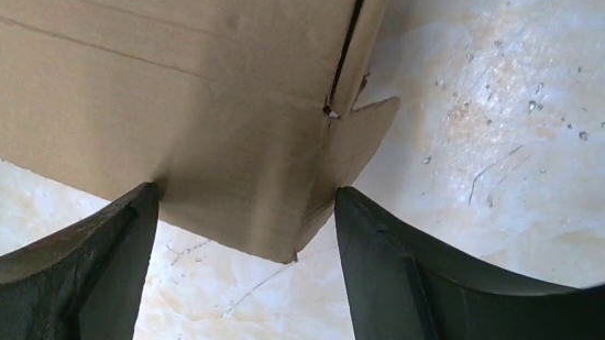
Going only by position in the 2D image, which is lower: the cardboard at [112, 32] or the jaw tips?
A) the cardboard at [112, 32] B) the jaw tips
B
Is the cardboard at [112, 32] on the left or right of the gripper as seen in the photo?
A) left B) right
A
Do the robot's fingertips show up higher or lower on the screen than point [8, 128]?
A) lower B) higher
A
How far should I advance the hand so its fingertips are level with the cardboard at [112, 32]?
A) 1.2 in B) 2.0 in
A
